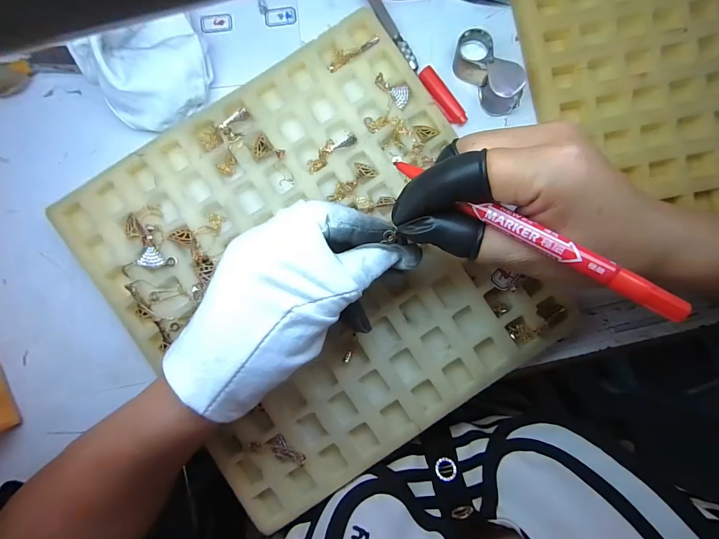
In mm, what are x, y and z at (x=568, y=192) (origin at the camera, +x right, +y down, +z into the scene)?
(79, -29, 129)

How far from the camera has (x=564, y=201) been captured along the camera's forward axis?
0.429ft

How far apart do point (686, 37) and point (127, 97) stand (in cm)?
37.3

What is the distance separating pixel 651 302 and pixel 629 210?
41 millimetres

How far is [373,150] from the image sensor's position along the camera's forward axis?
24.0cm

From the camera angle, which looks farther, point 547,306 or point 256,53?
point 256,53

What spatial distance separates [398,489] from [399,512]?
1.3 cm

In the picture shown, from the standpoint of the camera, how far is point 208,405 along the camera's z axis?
15.2 cm

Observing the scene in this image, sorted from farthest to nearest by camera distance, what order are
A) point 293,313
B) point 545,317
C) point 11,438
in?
point 11,438 → point 545,317 → point 293,313

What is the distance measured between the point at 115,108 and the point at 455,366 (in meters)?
0.29

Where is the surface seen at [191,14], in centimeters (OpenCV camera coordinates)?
(-12.0, -18.3, 26.1)

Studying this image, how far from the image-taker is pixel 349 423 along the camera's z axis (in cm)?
23.2

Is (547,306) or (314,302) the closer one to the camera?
(314,302)

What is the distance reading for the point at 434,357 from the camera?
23.4 cm

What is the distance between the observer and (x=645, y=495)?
0.589ft

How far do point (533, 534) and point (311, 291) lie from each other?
182mm

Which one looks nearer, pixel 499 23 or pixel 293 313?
pixel 293 313

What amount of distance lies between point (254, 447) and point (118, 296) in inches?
5.29

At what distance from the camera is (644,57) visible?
0.23 m

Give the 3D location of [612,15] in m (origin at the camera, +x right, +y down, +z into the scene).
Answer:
(0.174, -0.174, 0.234)

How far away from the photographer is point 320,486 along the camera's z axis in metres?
0.23

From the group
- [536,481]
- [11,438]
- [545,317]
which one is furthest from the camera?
[11,438]

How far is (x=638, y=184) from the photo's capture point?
0.757 ft
